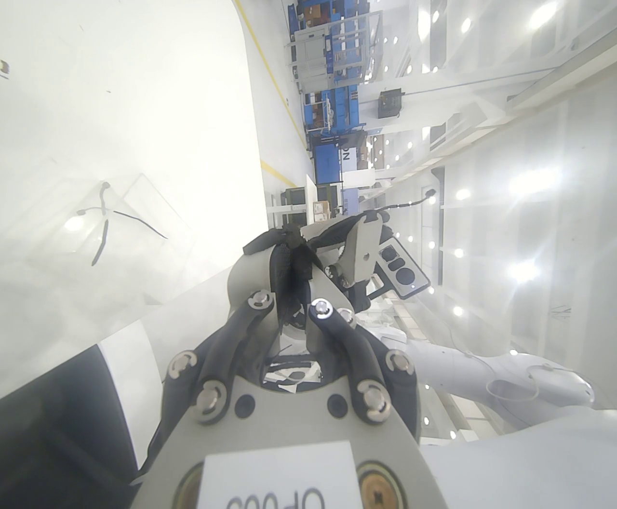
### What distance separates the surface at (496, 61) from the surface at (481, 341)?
5.33 meters

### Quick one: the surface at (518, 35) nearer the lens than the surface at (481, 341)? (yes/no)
Yes

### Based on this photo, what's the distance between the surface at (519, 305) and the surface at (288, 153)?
4.90 meters

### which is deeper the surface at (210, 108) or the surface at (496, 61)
The surface at (496, 61)

